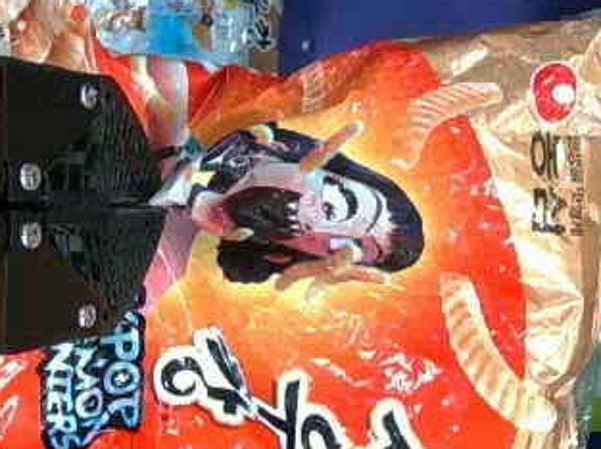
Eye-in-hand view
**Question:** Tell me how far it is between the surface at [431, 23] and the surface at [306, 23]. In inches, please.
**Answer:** ~1.7 inches

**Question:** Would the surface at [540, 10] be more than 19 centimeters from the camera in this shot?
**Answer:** Yes

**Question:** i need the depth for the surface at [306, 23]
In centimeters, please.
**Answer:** ~26.6 centimeters

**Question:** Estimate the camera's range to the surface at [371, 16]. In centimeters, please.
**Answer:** ~26.7 centimeters

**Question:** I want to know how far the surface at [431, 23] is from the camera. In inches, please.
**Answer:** ~10.5 inches

